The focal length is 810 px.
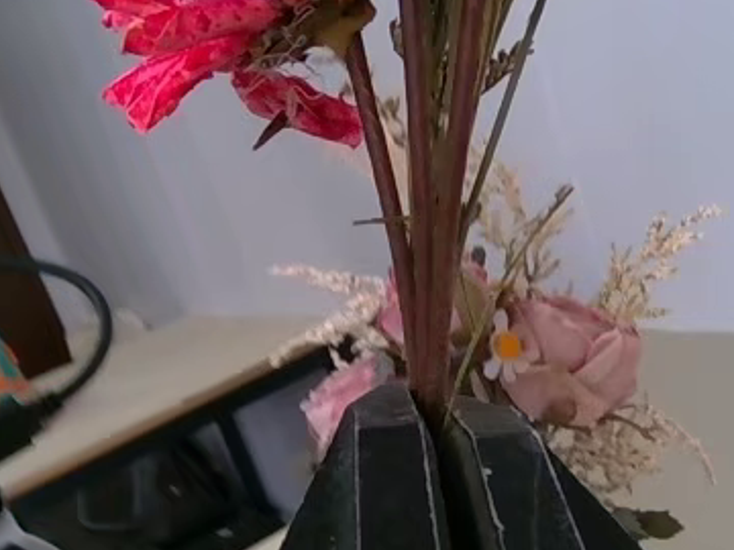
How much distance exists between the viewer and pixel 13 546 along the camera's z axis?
0.26 meters

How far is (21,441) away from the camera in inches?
11.63

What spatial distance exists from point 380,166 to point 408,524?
0.05 metres

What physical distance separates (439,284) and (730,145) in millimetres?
733

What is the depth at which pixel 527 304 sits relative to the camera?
23.6 centimetres

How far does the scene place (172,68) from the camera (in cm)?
10.7

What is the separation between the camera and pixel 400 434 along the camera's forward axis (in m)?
0.08

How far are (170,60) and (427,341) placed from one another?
0.05 metres

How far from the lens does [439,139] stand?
93 mm

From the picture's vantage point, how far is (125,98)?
4.44 inches

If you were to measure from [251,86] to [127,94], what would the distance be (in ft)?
0.06

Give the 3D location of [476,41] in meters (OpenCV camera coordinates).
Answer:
(0.012, -0.026, 0.093)

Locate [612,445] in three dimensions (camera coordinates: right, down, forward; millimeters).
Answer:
(76, 53, 245)

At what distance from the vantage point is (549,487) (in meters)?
0.07

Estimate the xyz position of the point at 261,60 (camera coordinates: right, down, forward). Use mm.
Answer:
(-13, -27, 103)

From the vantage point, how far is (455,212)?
3.62 inches

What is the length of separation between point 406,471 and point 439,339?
0.074ft
